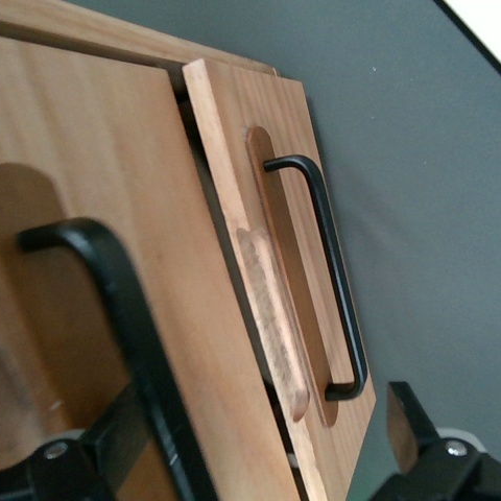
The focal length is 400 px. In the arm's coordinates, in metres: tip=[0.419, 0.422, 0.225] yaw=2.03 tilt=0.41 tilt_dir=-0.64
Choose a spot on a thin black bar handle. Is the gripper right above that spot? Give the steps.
Thin black bar handle: at (337, 390)
Spot straight below the gripper: (337, 285)
Error right in the image ~ 0.001 m
Error up in the image ~ -0.080 m
Image right, in the arm's axes = (cos(yaw), sin(yaw)) = (cos(2.03), sin(2.03)) = (-0.443, 0.896)
Image up, in the arm's axes = (-sin(yaw), cos(yaw)) = (-0.896, -0.443)
Move = error right * image right + error up * image up = 0.001 * (-0.443, 0.896) + (-0.080) * (-0.896, -0.443) = (0.071, 0.036) m
Target = tip + move = (0.419, 0.422) + (0.071, 0.036) = (0.490, 0.458) m
Length of the move = sqrt(0.071**2 + 0.036**2) = 0.080 m
Lined up (within 0.02 m)? 0.080 >= 0.02, so no
